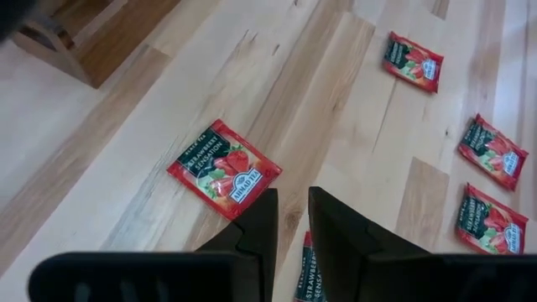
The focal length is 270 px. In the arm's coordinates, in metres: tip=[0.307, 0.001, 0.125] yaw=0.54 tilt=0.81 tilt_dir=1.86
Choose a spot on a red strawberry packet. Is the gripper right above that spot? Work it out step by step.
Red strawberry packet: pixel (222, 169)
Going straight down, the gripper lands at: (243, 240)
Offset right in the picture ~ -0.021 m
Offset up in the picture ~ 0.058 m
Picture right, in the arm's axes = (cos(yaw), sin(yaw)) = (cos(0.54), sin(0.54)) = (0.858, 0.514)
Picture up, in the arm's axes = (-sin(yaw), cos(yaw)) = (-0.514, 0.858)
Move = offset right * picture right + offset up * picture up = -0.021 * (0.858, 0.514) + 0.058 * (-0.514, 0.858) = (-0.048, 0.039) m
Target = tip + move = (0.307, 0.001) + (-0.048, 0.039) = (0.259, 0.040) m
Length of the move = sqrt((-0.048)**2 + 0.039**2) = 0.062 m
Lined up (within 0.02 m)? 0.062 >= 0.02, so no
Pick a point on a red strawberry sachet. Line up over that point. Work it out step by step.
Red strawberry sachet: pixel (487, 148)
Going straight down, the gripper lands at: (243, 240)
Offset right in the picture ~ 0.274 m
Offset up in the picture ~ 0.105 m
Picture right, in the arm's axes = (cos(yaw), sin(yaw)) = (cos(0.54), sin(0.54)) = (0.858, 0.514)
Picture up, in the arm's axes = (-sin(yaw), cos(yaw)) = (-0.514, 0.858)
Move = offset right * picture right + offset up * picture up = 0.274 * (0.858, 0.514) + 0.105 * (-0.514, 0.858) = (0.181, 0.231) m
Target = tip + move = (0.307, 0.001) + (0.181, 0.231) = (0.488, 0.232) m
Length of the move = sqrt(0.181**2 + 0.231**2) = 0.293 m
Lined up before the move (within 0.02 m)? 0.293 >= 0.02, so no
